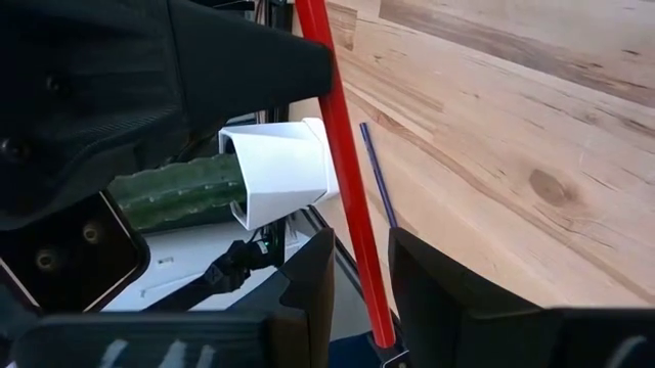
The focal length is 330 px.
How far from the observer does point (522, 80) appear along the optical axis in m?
0.223

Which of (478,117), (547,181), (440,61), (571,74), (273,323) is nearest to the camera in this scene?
(273,323)

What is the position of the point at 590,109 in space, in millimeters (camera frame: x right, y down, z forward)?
(150, -44, 192)

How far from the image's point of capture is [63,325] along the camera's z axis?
35 mm

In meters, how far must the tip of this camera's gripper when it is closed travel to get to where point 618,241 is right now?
0.177

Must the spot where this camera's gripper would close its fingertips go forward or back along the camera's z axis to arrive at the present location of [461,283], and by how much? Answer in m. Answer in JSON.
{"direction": "back", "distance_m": 0.040}

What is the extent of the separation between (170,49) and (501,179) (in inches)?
9.66

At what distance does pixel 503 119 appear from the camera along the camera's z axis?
241mm

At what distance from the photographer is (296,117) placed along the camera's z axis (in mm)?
576

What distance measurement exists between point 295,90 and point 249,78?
0.011 meters

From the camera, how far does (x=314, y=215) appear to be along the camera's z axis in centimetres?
58.5

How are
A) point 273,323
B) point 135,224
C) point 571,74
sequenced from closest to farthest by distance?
point 273,323
point 571,74
point 135,224

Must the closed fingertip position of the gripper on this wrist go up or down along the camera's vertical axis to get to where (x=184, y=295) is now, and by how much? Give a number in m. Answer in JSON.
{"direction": "down", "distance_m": 0.218}

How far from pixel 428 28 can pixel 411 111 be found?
2.95 inches

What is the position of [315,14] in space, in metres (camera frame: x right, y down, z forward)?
(-0.004, -0.040, 0.077)

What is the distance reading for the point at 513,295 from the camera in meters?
0.065

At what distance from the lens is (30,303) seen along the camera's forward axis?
0.092 meters

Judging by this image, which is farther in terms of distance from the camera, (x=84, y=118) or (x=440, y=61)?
(x=440, y=61)

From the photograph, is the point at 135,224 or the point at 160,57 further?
the point at 135,224

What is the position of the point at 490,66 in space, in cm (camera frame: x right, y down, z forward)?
(11.5, -8.6, 24.2)

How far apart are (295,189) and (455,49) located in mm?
251

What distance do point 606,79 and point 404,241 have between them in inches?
6.92

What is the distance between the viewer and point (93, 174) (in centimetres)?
8.2

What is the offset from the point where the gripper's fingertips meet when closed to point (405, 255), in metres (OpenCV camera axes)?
(0.008, 0.000, -0.022)

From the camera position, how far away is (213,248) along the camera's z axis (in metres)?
3.018

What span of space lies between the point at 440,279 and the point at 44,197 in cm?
9.3
